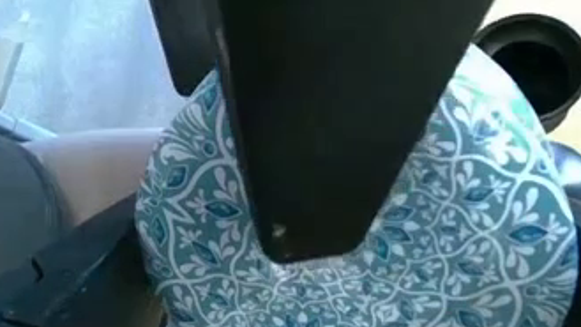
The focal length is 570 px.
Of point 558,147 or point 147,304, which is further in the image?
point 558,147

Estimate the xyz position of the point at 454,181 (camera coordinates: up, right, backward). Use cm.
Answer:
(-0.2, 2.0, -7.0)

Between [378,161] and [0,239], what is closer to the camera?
[378,161]

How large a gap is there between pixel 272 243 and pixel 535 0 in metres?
0.316

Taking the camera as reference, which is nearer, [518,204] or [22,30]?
[518,204]

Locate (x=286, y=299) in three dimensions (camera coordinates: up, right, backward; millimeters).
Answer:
(-19, 0, -82)

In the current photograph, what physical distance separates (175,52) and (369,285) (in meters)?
0.079

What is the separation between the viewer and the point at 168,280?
0.086 metres

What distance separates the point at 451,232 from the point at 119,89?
1622 mm

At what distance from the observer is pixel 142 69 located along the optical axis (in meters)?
1.585

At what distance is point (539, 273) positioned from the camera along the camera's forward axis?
7.4 centimetres

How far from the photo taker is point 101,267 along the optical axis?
7.4 cm

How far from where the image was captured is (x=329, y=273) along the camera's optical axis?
0.079 meters

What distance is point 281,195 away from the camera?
67 mm

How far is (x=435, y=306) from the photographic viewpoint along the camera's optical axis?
7.8 centimetres

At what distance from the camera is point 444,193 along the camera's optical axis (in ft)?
0.232

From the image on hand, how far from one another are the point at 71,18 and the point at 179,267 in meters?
1.886
